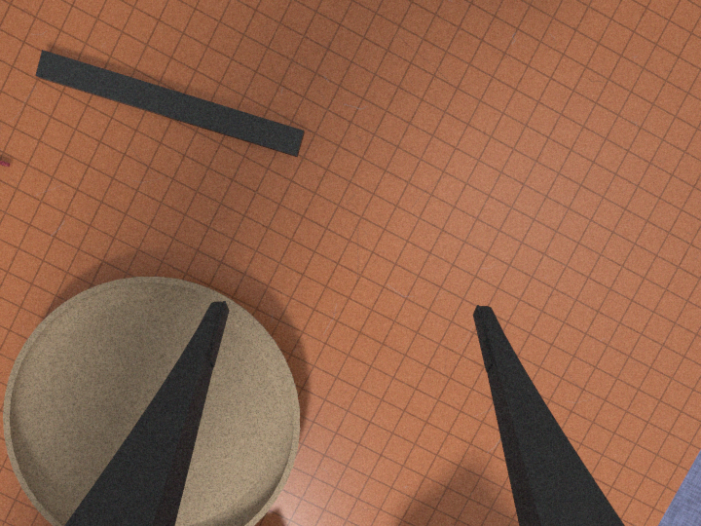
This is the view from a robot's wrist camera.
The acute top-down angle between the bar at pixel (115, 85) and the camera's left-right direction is 17°.
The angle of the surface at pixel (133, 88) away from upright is 90°.
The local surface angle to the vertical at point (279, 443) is 68°.
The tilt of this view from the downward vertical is 3°.
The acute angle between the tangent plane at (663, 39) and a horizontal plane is 0°.
